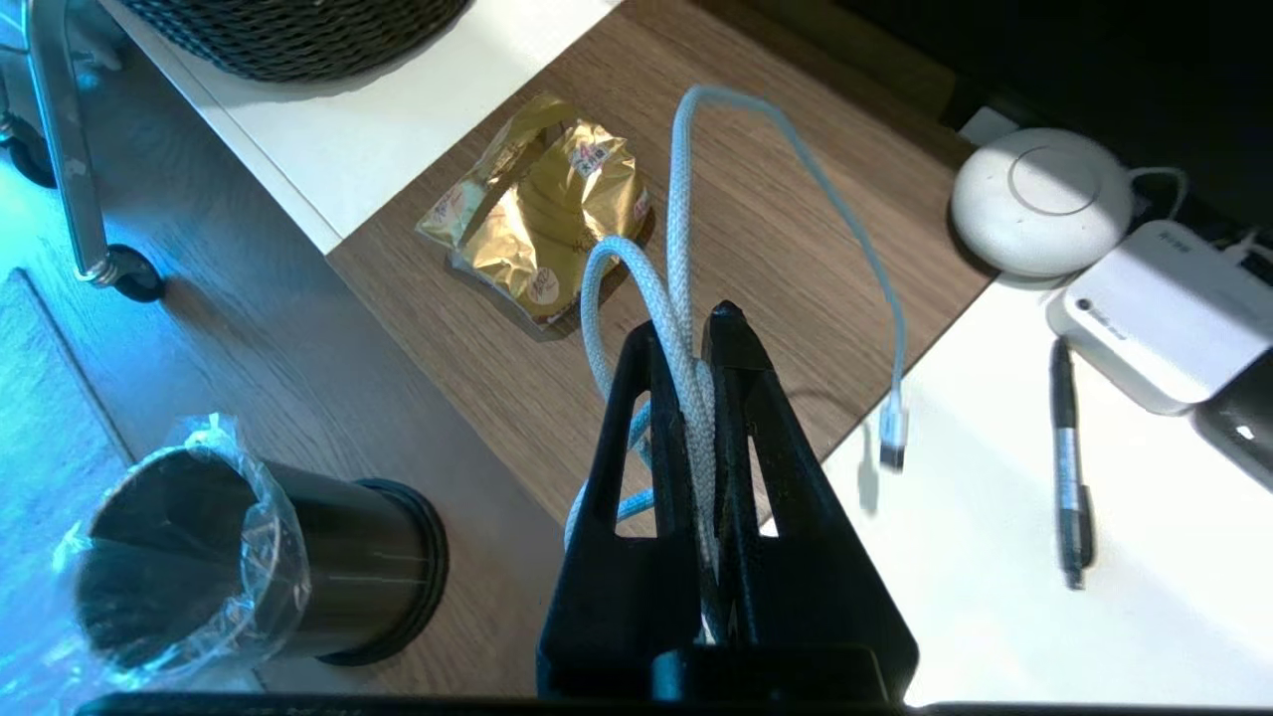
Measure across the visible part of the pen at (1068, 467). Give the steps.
Actual size ≈ 14.4 cm
Opposite edges: (1055, 342), (1081, 589)
Apparent size = √((1081 - 1055)² + (589 - 342)²) = 248 px
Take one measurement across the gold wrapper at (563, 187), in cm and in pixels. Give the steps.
Actual size ≈ 13.0 cm
Opposite edges: (483, 279), (611, 134)
Apparent size = √((611 - 483)² + (279 - 134)²) = 193 px
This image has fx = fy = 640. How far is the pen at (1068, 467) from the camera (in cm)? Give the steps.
Distance = focal length · actual size / apparent size = 640 · 14.4 / 248 = 37.2 cm
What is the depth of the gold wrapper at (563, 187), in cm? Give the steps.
Distance = focal length · actual size / apparent size = 640 · 13.0 / 193 = 43.1 cm
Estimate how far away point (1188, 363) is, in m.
0.355
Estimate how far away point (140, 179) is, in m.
1.145
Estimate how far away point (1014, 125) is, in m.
0.468
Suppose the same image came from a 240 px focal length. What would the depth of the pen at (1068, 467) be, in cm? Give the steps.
Distance = focal length · actual size / apparent size = 240 · 14.4 / 248 = 13.9 cm
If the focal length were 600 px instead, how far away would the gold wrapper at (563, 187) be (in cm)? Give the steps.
Distance = focal length · actual size / apparent size = 600 · 13.0 / 193 = 40.4 cm
